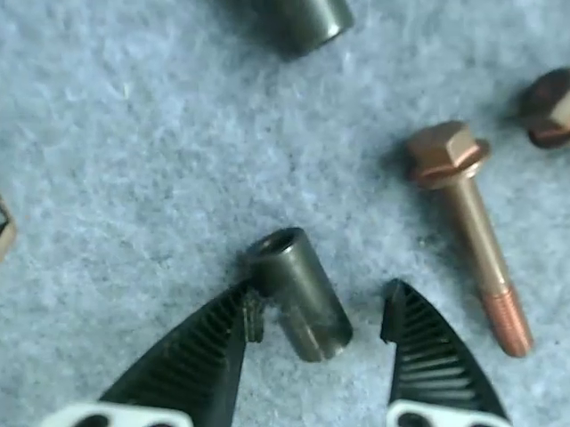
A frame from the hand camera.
> Check whether the distance from the camera to the spot at pixel <183, 25> exceeds 20 cm. True or false?
False.
> Estimate the camera's range to the spot at pixel <204, 15>. (Unit: cm)
9.5
> So how far away from us is the spot at pixel <304, 222> in this picture in cm?
11.2
> Work out how far the spot at pixel <447, 177> is from the camera's viewpoint. (Unit: cm)
9.2
> How far into the scene is the spot at pixel <295, 359>, counting from the camera in cm?
12.7
> The spot at pixel <500, 312> is how far from the camera in cm?
11.4
> distance camera the spot at pixel <481, 347>
(Unit: cm)
12.5
